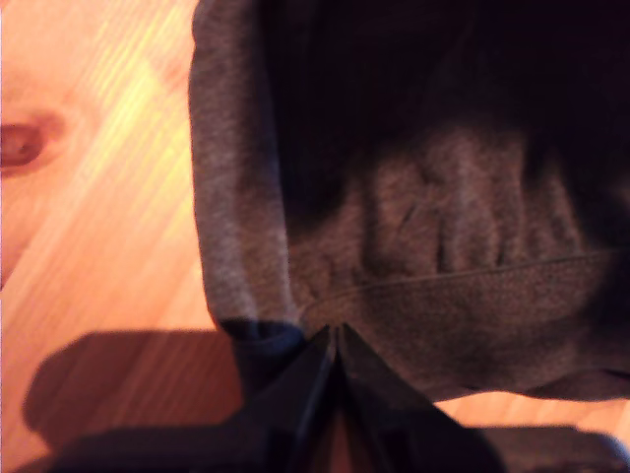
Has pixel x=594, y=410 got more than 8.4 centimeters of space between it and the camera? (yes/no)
yes
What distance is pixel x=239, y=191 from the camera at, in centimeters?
14.2 centimeters
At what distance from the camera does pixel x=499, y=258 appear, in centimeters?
14.5 centimeters
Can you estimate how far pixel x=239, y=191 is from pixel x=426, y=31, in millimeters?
83 millimeters
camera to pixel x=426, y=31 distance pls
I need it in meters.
0.150 meters
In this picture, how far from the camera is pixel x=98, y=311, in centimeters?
14.1 centimeters
